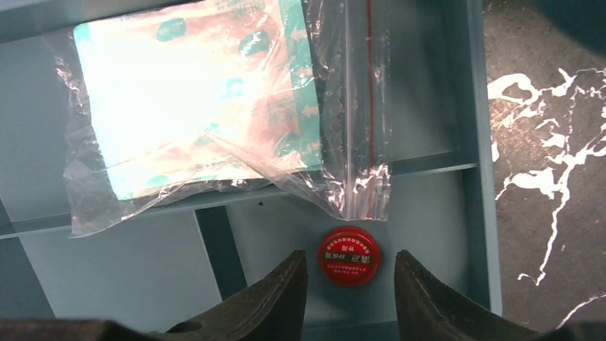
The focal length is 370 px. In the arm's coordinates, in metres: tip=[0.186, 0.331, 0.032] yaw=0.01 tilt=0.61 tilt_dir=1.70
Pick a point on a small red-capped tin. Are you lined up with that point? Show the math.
Small red-capped tin: at (349, 257)
Spot straight below the gripper: (351, 250)
Offset right in the picture: about -0.001 m
Offset up in the picture: about -0.004 m
Picture right, in the arm's axes = (cos(yaw), sin(yaw)) = (cos(0.01), sin(0.01)) = (1.000, 0.010)
Picture up, in the arm's axes = (-sin(yaw), cos(yaw)) = (-0.010, 1.000)
Move = offset right * picture right + offset up * picture up = -0.001 * (1.000, 0.010) + (-0.004) * (-0.010, 1.000) = (-0.001, -0.004) m
Goal = tip + move = (0.186, 0.331) + (-0.001, -0.004) = (0.185, 0.327) m
Distance to move = sqrt((-0.001)^2 + (-0.004)^2) = 0.004 m
Lined up (within 0.02 m)? 0.004 < 0.02, so yes
